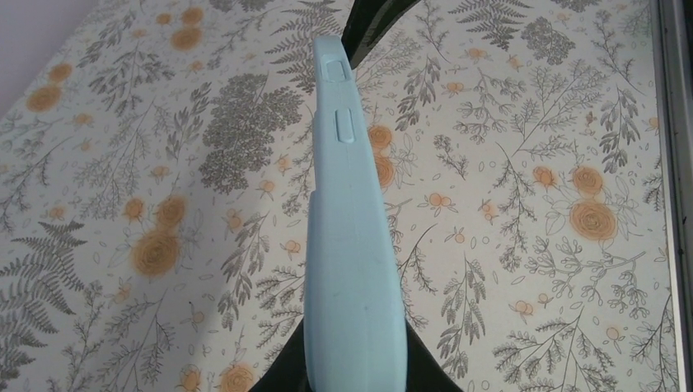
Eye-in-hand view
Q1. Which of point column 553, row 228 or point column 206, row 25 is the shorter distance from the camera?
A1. Point column 553, row 228.

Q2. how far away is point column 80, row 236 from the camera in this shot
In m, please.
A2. 0.345 m.

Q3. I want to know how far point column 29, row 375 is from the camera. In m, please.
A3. 0.296 m.

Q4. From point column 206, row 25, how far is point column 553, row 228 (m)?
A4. 0.464 m.

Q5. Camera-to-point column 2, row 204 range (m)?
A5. 0.366 m.

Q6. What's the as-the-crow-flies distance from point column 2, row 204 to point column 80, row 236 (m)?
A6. 0.103 m.

